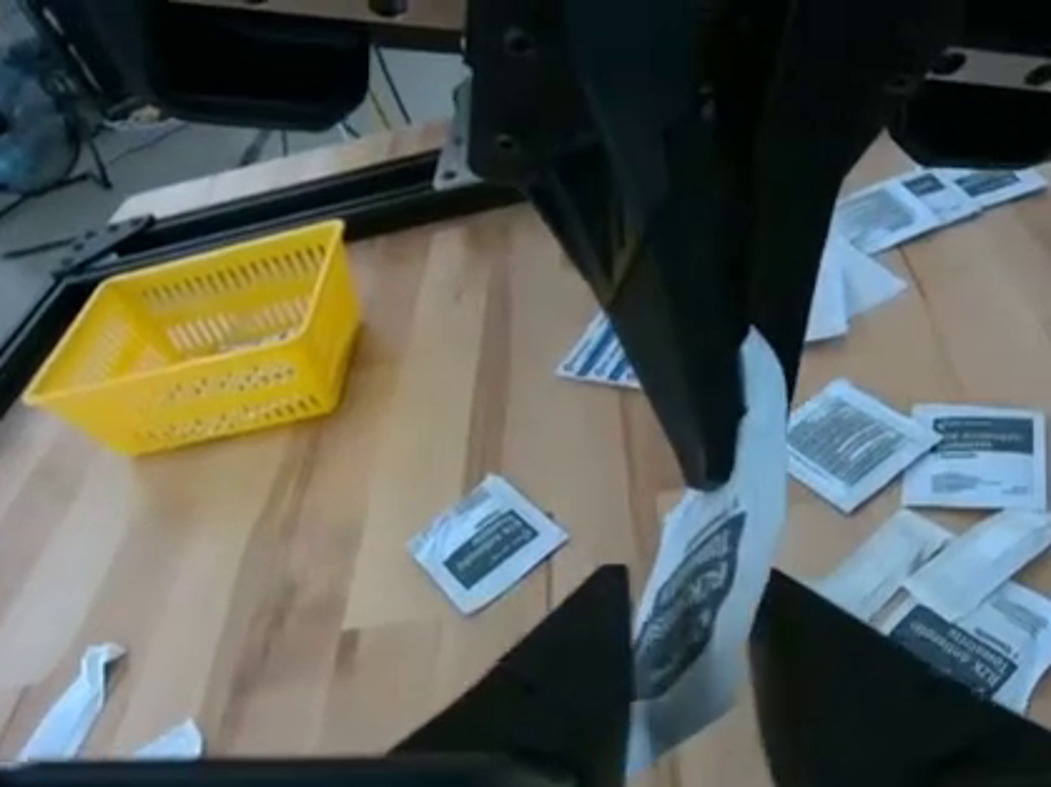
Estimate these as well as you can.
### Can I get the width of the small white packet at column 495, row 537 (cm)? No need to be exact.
Around 5 centimetres, I'd say.

